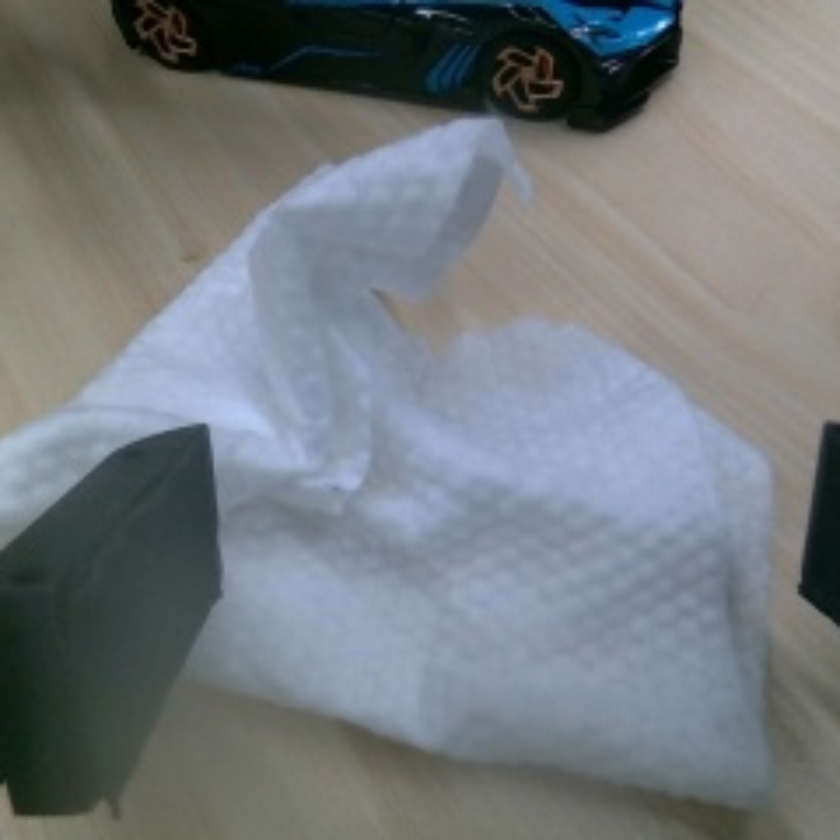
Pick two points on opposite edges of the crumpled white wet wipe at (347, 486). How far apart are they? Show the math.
Physical size ≈ 9.3 cm
Opposite edges: (182, 295), (601, 779)
Apparent size = √((601 − 182)² + (779 − 295)²) = 640 px
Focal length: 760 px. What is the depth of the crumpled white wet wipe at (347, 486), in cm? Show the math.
Depth = focal length × physical size ÷ apparent size = 760 × 9.3 ÷ 640 = 11.0 cm
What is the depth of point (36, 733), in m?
0.060
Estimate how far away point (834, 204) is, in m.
0.165
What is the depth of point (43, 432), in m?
0.095
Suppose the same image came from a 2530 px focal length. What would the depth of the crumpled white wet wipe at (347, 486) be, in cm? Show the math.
Depth = focal length × physical size ÷ apparent size = 2530 × 9.3 ÷ 640 = 36.8 cm
